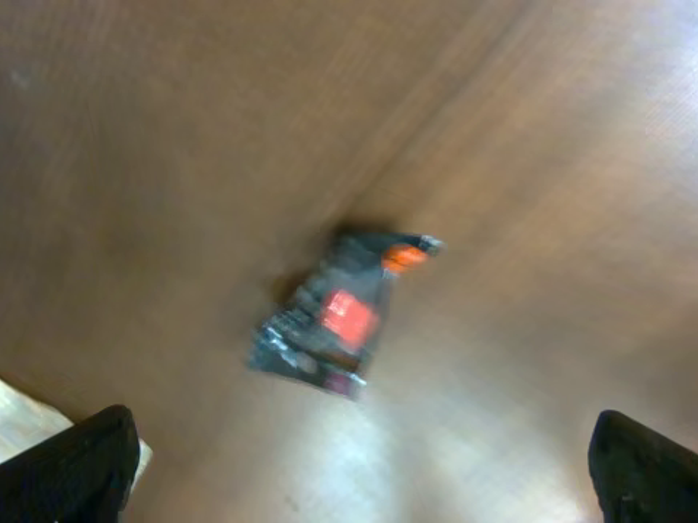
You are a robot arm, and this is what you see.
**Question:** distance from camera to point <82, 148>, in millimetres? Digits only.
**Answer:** 283

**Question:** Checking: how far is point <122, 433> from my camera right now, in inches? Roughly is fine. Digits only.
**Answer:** 4

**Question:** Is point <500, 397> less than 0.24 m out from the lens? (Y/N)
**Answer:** N

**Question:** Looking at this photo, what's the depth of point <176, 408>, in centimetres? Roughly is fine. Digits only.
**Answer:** 38

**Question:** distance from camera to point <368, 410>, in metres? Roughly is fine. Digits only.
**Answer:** 0.35

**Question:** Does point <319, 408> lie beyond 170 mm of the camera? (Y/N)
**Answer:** Y

